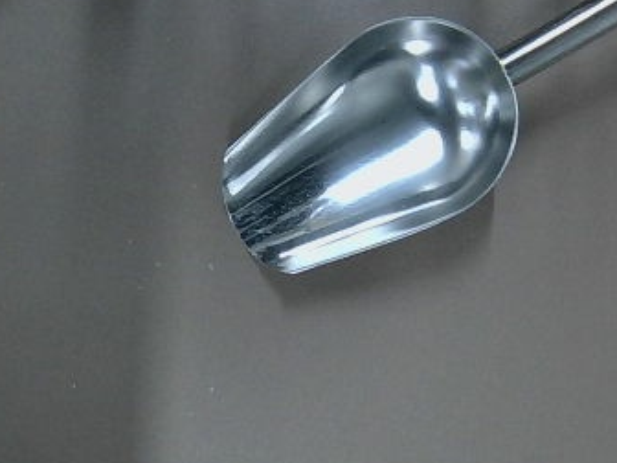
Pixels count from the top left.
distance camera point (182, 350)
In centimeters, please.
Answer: Looks like 43.1 centimeters.
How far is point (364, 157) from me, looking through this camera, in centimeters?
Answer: Approximately 42.0 centimeters.
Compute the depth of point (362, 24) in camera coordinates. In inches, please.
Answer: Its depth is about 17.9 inches.
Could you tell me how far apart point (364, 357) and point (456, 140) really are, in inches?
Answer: I get 4.6 inches.
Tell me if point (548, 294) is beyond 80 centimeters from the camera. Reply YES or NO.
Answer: NO
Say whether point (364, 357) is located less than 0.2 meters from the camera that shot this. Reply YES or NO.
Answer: NO
